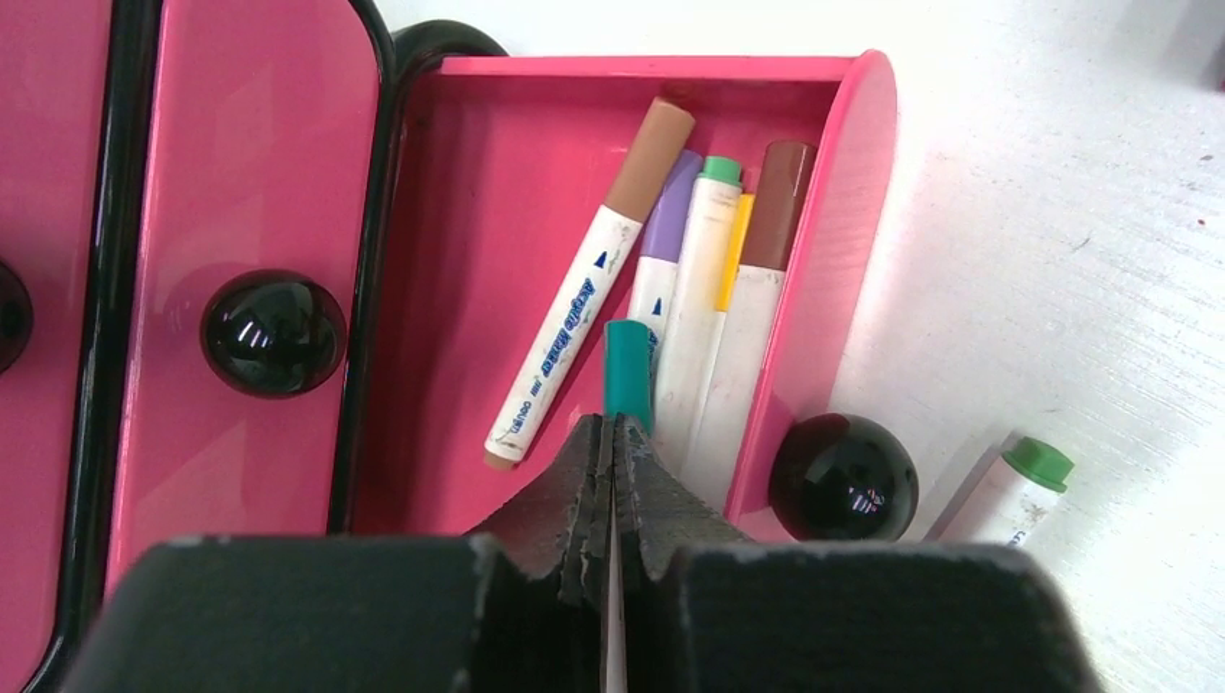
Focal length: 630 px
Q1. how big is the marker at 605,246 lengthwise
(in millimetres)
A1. around 108 millimetres

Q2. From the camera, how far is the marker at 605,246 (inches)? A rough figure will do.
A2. around 6 inches

